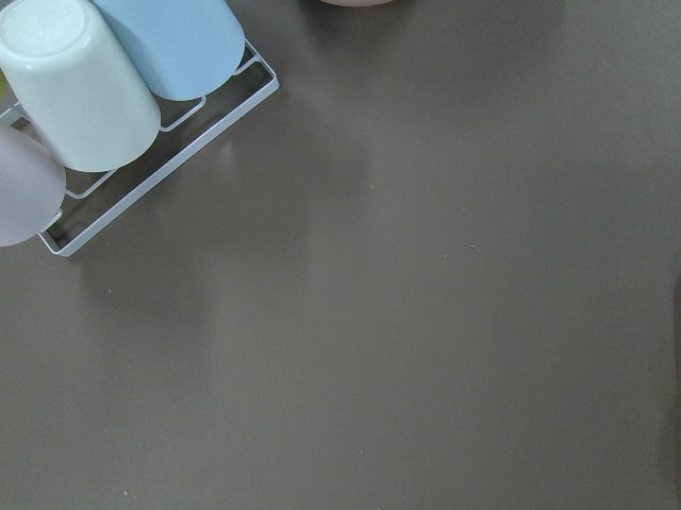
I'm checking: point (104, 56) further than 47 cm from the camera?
Nope
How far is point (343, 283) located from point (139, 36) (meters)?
0.211
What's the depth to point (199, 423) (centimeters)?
37.1
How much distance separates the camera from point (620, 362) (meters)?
0.357
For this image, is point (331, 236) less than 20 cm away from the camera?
Nope
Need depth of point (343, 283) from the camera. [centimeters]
38.0
